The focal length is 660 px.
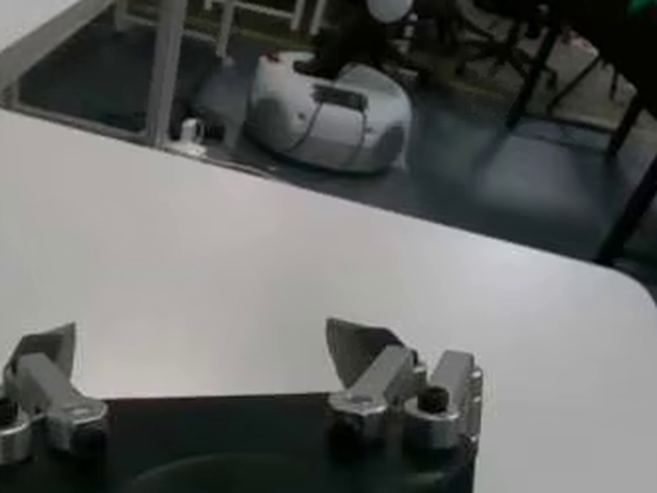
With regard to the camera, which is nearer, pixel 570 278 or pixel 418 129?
pixel 570 278

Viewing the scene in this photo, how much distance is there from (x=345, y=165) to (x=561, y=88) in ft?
6.415

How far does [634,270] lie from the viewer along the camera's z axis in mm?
2283

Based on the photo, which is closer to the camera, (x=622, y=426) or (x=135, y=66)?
(x=622, y=426)

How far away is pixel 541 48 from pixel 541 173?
567 millimetres

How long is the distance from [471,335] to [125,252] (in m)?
0.231

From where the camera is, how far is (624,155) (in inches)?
126.41

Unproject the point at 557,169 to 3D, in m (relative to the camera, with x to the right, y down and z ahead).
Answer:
(0.926, -0.321, 2.898)

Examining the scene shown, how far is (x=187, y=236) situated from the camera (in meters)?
0.447

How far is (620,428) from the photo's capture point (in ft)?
1.347

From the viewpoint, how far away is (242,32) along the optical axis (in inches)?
131.80

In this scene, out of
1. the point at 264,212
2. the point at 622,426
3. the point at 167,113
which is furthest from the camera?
the point at 167,113

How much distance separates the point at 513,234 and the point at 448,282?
1908mm

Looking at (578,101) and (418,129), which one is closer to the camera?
(418,129)

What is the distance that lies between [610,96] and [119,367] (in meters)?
4.004

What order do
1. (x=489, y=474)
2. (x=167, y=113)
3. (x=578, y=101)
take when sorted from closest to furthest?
(x=489, y=474) < (x=167, y=113) < (x=578, y=101)

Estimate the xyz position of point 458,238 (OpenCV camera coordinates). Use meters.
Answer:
(0.100, -0.007, 0.543)

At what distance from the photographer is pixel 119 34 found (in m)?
2.913

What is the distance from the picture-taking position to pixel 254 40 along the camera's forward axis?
3300 millimetres

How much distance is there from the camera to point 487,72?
3809 mm

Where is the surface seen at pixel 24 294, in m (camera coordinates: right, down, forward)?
(-0.176, 0.028, 0.358)

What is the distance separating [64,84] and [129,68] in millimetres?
349

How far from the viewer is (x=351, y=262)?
0.474m
